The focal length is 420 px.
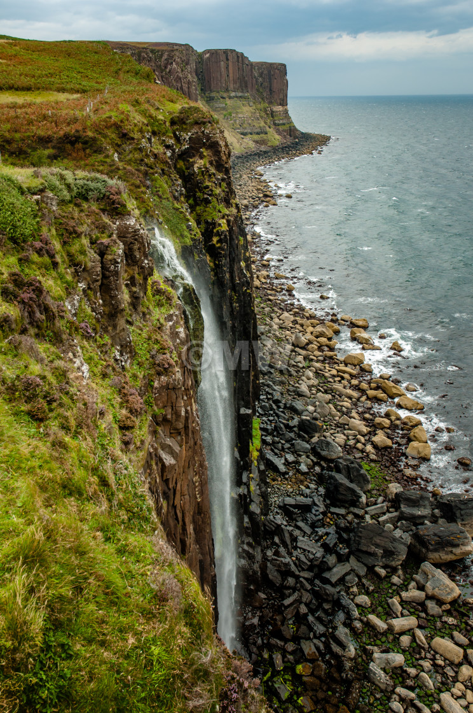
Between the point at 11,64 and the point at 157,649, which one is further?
the point at 11,64

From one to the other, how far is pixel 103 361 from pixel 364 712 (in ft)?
56.3

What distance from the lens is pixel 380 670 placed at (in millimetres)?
17812

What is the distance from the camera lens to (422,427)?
106 feet

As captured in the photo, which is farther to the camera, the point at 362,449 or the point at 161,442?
the point at 362,449

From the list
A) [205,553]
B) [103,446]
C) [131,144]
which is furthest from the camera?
[131,144]

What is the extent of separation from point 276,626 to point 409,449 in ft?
56.0

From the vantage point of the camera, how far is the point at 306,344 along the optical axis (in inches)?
1681

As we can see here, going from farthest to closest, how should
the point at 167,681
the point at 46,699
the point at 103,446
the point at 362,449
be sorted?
the point at 362,449 > the point at 103,446 > the point at 167,681 > the point at 46,699

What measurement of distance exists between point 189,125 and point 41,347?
21853 millimetres

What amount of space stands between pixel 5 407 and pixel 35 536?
283 centimetres

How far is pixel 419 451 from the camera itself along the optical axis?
3053 cm

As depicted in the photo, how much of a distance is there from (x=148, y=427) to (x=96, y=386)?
6.56 ft

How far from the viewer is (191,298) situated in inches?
771

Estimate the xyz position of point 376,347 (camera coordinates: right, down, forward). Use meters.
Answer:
(14.65, -0.96, 43.59)

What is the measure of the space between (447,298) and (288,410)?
102 feet

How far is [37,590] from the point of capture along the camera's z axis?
583 cm

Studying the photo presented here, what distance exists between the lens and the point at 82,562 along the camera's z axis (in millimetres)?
6699

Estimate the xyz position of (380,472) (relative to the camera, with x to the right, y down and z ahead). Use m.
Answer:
(9.98, 8.04, 28.91)

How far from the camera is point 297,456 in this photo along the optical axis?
2892 centimetres

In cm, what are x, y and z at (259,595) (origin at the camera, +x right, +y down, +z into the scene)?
(108, 1139, 1991)

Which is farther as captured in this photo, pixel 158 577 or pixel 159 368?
pixel 159 368

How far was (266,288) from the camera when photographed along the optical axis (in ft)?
175
